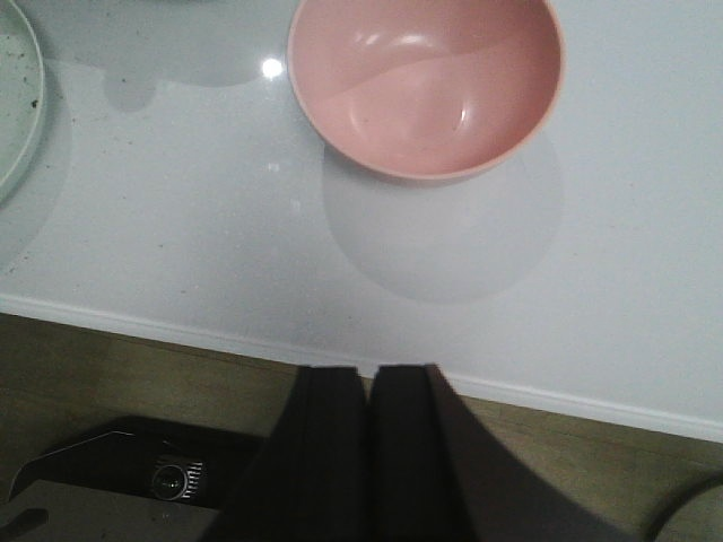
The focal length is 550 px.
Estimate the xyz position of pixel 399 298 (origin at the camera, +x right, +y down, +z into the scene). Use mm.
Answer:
(22, 22, 300)

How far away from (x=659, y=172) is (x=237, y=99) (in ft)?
0.81

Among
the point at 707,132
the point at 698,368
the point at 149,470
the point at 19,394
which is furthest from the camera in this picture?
the point at 19,394

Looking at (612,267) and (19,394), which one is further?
(19,394)

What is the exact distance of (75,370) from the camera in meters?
1.07

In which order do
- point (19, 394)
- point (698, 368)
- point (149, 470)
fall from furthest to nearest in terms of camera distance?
1. point (19, 394)
2. point (149, 470)
3. point (698, 368)

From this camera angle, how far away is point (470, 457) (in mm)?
79

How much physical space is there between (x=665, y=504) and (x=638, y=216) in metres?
0.92

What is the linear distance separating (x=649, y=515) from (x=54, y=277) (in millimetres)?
1067

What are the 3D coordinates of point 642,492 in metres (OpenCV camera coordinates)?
(0.508, 0.420, 1.004)

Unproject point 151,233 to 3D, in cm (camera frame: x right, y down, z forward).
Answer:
(-11.4, -1.4, 31.0)

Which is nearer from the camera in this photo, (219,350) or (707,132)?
(219,350)

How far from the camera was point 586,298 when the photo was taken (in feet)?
0.98

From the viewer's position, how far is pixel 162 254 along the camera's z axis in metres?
0.31

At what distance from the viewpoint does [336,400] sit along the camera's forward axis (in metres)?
0.10

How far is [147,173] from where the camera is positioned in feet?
1.05

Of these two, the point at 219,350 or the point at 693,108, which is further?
the point at 693,108

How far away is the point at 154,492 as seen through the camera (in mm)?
878

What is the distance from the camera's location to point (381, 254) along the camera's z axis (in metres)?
0.31

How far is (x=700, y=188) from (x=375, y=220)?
0.18 m

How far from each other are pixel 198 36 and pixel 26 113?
0.11 metres

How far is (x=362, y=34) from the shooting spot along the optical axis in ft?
1.01

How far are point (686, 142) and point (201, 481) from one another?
852 mm
